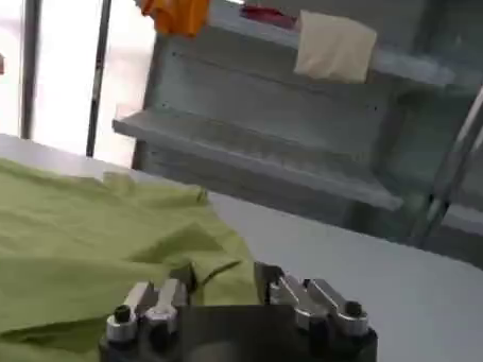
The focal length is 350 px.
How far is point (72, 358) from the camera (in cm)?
21.9
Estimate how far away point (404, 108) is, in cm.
117.5
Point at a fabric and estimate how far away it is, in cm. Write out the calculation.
Position in the image: (337, 42)
Edge pixels: (300, 42), (371, 55)
Apparent span = sqrt((371 - 300)^2 + (55 - 42)^2) = 72 px
True span: about 18.9 cm
Distance = focal length * true span / apparent span = 350 * 18.9 / 72 = 91.9 cm
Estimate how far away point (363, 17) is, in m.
1.231
